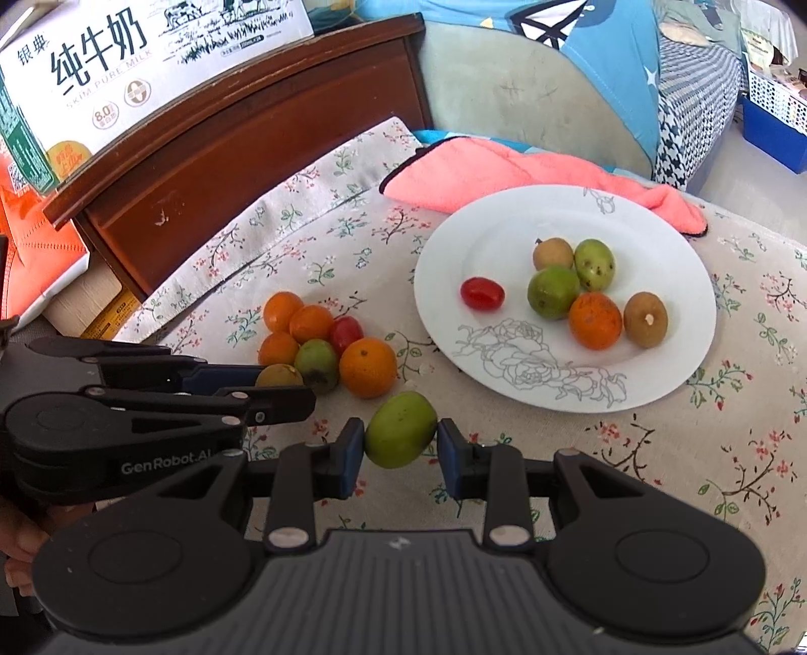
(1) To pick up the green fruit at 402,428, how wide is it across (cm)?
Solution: 3.2 centimetres
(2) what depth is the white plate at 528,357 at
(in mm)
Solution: 196 millimetres
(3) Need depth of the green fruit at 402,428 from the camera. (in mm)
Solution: 137 millimetres
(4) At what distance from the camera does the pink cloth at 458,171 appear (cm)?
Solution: 31.3 centimetres
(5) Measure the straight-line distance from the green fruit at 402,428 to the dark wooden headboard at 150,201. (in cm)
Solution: 34.1 centimetres
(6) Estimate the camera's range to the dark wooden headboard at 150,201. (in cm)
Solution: 29.7 centimetres
